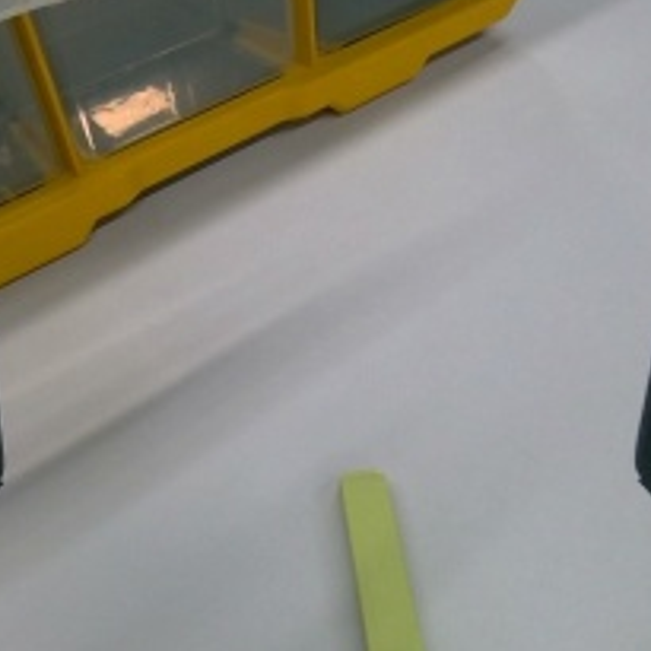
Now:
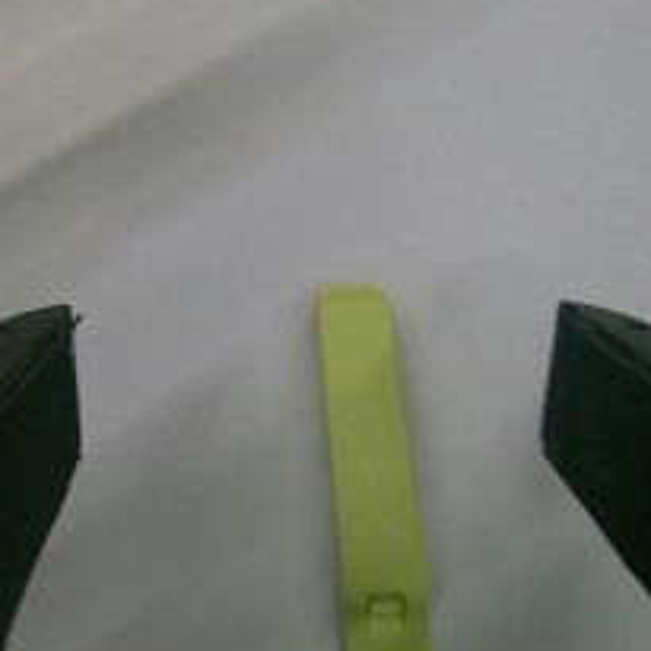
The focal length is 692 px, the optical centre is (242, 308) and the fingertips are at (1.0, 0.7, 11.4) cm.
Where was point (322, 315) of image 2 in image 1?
[344, 490]
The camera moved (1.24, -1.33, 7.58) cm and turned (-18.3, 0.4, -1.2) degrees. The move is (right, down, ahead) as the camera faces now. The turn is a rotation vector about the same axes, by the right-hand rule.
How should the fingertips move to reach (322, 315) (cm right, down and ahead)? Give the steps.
In image 1: (344, 490)
Lens distortion: small
With the camera's turn undone = (344, 490) rotated by (18.3, -0.4, 1.2) degrees = (334, 267)
Shift in y = 267 - 315 = -48 px
Pixels from centre = 267 - 308 = -41 px
Depth = (focal length * move down - pixels from centre * move ahead) / shift = (692 * (-1.33) - (-41) * 7.58) / (-48) = (-920.36 - (-310.78)) / (-48) = -609.58 / (-48) = 12.7 cm
Right of the camera = (x - centre x) * depth / focal length = (322 - 242) * 12.7 / 692 = 1.5 cm
Down from the camera = (y - centre y) * depth / focal length = (315 - 308) * 12.7 / 692 = 0.1 cm
Offset = (right, down, depth) - fingertips = (1.5, 0.1, 12.7) - (1.0, 0.7, 11.4) = (0.5, -0.6, 1.3) cm
Between the fingers? maybe
